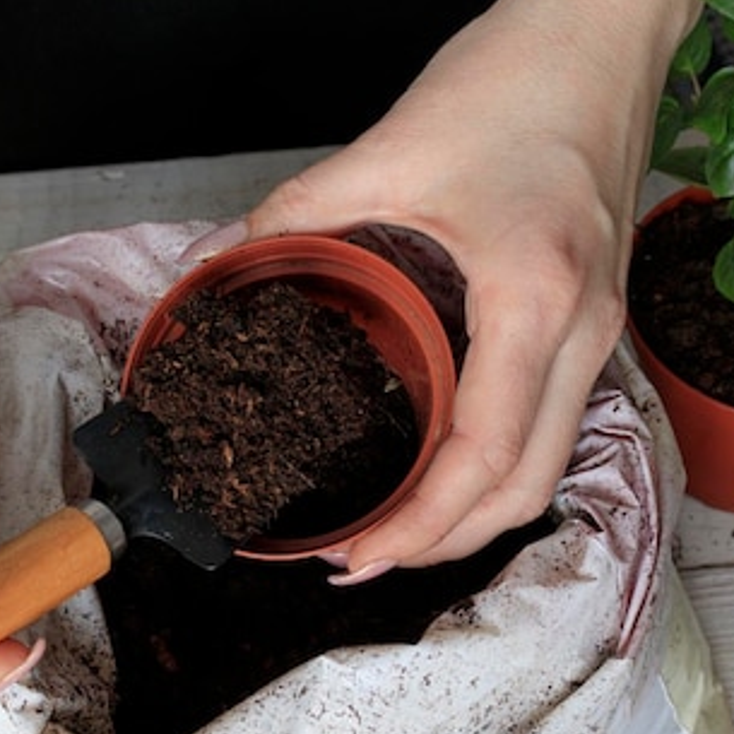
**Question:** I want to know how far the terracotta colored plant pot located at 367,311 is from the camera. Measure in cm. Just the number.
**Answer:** 65.1

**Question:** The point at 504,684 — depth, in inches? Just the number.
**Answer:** 23.8

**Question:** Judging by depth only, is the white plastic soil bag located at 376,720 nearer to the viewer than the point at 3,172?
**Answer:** Yes

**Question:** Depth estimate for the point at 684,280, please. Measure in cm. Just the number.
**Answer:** 71.3

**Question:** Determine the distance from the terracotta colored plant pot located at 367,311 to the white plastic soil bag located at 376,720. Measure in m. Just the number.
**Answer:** 0.132

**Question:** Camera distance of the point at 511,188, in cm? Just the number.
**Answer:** 58.9

